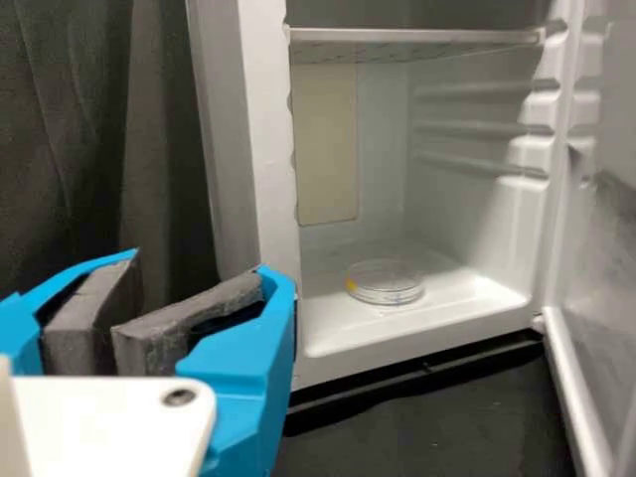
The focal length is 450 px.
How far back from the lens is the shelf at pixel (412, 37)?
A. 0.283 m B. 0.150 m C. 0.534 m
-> A
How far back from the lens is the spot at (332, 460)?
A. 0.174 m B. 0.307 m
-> B
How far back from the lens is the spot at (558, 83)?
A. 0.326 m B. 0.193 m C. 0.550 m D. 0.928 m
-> A
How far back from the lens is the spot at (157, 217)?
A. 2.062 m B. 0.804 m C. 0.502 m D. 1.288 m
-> C
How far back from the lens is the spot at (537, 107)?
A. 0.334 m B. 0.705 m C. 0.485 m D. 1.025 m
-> A
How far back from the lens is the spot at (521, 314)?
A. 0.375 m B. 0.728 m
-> A
